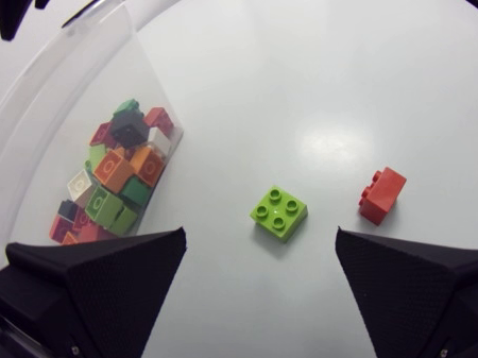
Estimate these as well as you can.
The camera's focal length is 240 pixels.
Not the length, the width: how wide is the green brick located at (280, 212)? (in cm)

About 3.4 cm across.

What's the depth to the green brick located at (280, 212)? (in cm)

Roughly 17.6 cm from the viewpoint.

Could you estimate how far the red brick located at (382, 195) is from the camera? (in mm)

Estimated at 150 mm.

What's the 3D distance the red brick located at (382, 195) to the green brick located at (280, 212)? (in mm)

Around 75 mm.

